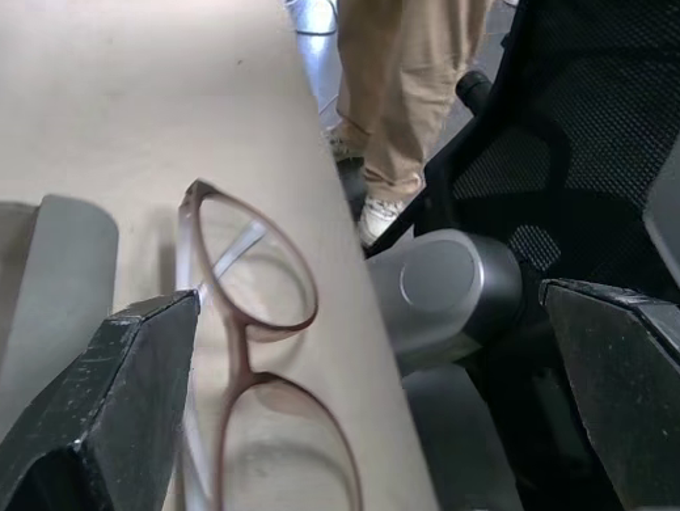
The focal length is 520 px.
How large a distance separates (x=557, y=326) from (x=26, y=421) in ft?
0.298

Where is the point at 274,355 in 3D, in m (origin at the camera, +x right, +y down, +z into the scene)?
(-0.018, 0.028, 0.144)

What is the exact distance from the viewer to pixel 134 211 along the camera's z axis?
16.4 centimetres

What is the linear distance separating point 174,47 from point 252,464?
181mm

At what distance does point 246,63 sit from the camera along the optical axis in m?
0.229

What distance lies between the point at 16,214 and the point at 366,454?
11.0cm

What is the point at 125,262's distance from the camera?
151 millimetres

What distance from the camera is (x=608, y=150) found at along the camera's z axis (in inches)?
15.92

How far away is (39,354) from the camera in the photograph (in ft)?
0.364

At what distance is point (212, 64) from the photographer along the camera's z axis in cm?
22.3

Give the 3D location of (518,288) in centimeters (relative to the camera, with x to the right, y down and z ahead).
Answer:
(11.9, 2.2, 35.2)

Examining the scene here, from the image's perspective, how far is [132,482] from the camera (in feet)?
0.223

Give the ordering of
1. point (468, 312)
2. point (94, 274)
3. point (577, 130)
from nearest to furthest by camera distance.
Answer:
point (94, 274)
point (468, 312)
point (577, 130)

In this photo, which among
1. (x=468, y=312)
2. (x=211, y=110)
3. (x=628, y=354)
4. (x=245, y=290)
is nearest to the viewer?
(x=628, y=354)

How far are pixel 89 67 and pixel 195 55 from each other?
0.148 feet

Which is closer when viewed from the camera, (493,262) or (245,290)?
(245,290)

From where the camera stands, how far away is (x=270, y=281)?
0.161 metres

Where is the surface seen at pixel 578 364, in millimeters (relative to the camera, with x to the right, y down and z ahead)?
(43, 20, 95)

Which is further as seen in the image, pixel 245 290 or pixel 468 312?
pixel 468 312

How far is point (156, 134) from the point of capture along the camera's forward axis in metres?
0.189

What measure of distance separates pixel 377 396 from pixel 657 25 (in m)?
0.346

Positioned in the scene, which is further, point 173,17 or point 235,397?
point 173,17

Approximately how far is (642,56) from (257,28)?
0.912ft
